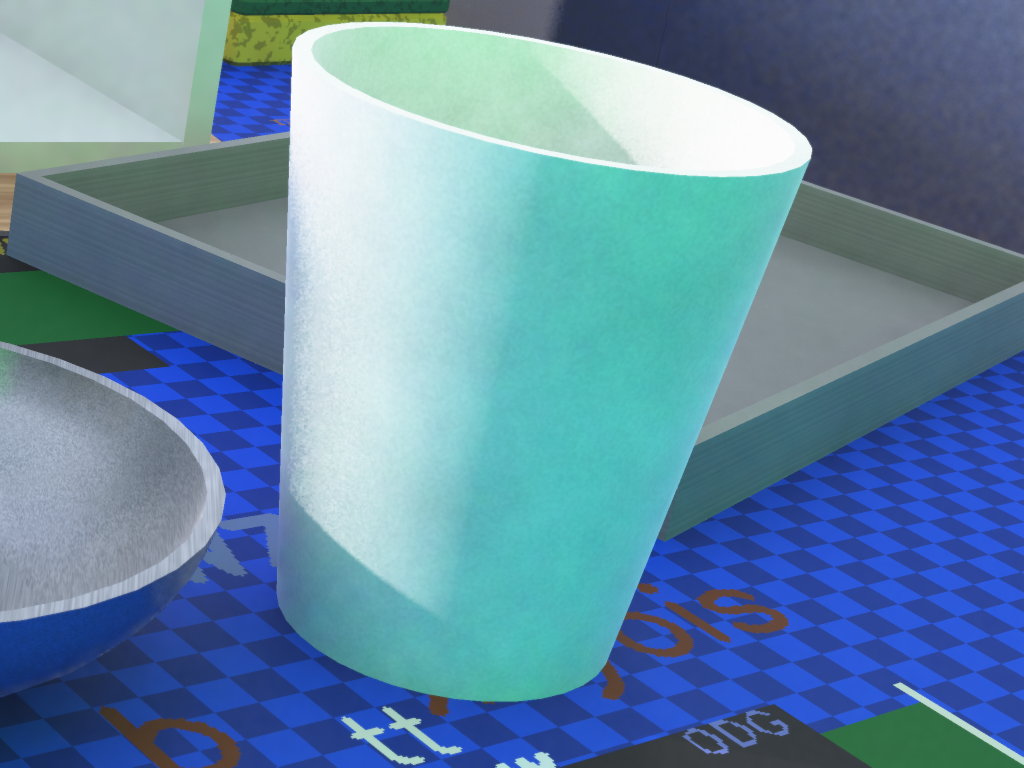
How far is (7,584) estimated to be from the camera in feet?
1.194

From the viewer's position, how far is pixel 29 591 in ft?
1.191

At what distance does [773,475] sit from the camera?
1.603 ft

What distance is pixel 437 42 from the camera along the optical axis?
39.4 centimetres

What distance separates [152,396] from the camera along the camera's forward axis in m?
0.465

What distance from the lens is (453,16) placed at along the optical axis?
1090 mm

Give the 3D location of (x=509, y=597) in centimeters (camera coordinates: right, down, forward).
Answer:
(0.0, 3.5, 35.8)

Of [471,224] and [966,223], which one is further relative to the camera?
[966,223]

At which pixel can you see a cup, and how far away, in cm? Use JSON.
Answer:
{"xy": [501, 341], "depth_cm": 33.5}

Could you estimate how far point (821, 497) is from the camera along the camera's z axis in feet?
1.603

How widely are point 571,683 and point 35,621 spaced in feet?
0.360

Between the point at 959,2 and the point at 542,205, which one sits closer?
the point at 542,205

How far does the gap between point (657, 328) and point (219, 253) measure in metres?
0.184

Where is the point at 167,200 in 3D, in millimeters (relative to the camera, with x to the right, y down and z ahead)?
(-91, -49, 572)

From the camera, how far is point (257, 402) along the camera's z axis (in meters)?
0.474

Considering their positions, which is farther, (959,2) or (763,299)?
(959,2)

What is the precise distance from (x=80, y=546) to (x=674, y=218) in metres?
0.119

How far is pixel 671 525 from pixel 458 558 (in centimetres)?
10.3
